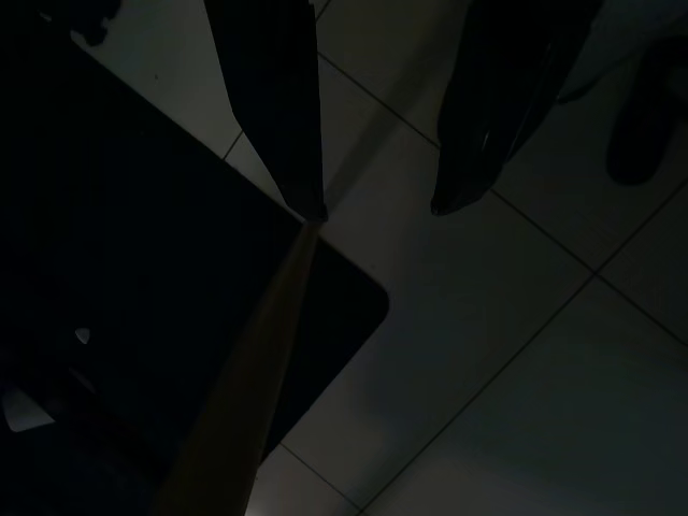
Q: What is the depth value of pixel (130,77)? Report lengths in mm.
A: About 625 mm.
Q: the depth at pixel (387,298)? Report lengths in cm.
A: It's about 63.1 cm away.
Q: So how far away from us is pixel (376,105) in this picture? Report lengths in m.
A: 0.589 m.
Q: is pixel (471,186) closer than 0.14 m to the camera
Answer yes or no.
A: Yes.
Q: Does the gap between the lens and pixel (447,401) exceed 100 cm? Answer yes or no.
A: No.
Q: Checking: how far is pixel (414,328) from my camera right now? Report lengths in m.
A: The depth is 0.637 m.
